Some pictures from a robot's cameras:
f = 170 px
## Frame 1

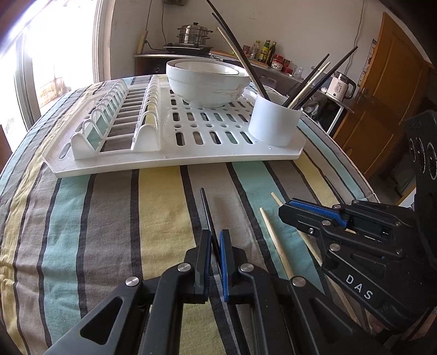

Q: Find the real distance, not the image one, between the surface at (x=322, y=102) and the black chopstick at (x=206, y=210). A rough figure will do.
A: Approx. 1691 mm
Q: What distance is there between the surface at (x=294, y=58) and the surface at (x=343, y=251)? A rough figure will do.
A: Approx. 1731 mm
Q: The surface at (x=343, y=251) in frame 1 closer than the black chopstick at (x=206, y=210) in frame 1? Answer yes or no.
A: Yes
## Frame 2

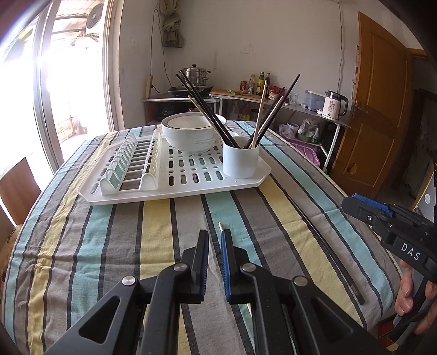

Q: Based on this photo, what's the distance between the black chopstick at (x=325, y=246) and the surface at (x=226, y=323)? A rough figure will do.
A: Approx. 183 mm
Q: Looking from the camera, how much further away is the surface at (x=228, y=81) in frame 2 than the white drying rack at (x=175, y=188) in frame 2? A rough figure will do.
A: Approx. 1178 mm
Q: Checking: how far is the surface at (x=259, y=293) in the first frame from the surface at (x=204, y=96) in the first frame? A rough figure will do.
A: Approx. 264 mm
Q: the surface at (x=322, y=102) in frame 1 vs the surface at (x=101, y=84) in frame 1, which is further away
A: The surface at (x=322, y=102) in frame 1
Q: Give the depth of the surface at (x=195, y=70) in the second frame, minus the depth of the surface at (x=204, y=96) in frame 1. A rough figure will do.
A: 972 mm
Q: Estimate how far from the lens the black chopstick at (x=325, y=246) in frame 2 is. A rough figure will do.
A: Approx. 209 mm
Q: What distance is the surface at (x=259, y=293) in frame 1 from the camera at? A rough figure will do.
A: Approx. 61 mm
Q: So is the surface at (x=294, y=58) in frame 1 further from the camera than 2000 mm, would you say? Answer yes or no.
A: No
